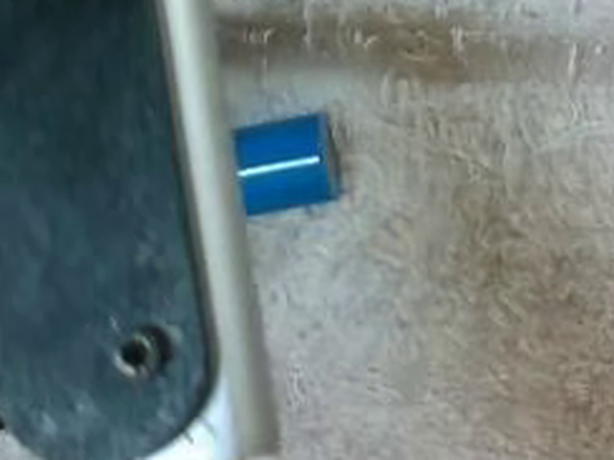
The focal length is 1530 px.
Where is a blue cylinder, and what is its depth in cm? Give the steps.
Location: (288, 172)
Opposite edges: (278, 122), (294, 206)
Apparent span = √((294 - 278)² + (206 - 122)²) = 86 px
True span ≈ 1.7 cm
Distance = focal length × true span / apparent span = 1530 × 1.7 / 86 = 30.2 cm
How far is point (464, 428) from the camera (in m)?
0.299
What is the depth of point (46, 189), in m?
0.167
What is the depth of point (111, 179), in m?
0.167
